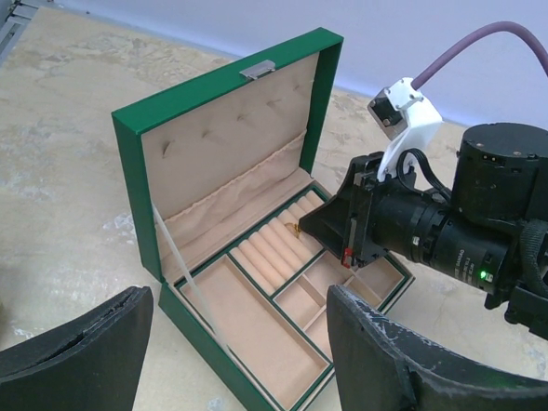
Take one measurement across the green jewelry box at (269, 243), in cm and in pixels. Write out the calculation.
True size ≈ 28.9 cm
Edge pixels: (218, 68), (314, 397)
Size in pixels = sqrt((314 - 218)^2 + (397 - 68)^2) = 343 px
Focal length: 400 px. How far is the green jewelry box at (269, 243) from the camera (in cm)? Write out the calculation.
Distance from the camera = focal length * true size / size in pixels = 400 * 28.9 / 343 = 33.7 cm
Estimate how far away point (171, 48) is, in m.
0.629
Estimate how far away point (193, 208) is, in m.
0.367
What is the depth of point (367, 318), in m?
0.106
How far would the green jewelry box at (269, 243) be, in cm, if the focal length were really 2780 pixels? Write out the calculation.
Distance from the camera = focal length * true size / size in pixels = 2780 * 28.9 / 343 = 234.2 cm
